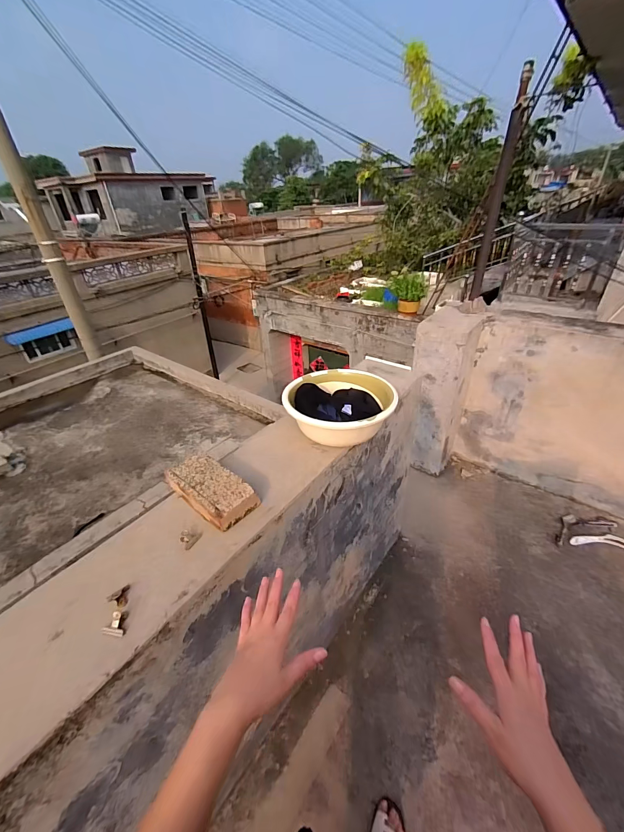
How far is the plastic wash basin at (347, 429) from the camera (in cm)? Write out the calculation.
Edges: (281, 402), (398, 402)
Physical size ~ 34.2 cm
Apparent size = 398 - 281 = 117 px
Focal length ~ 330 px
Depth = focal length * physical size / apparent size = 330 * 34.2 / 117 = 96.5 cm
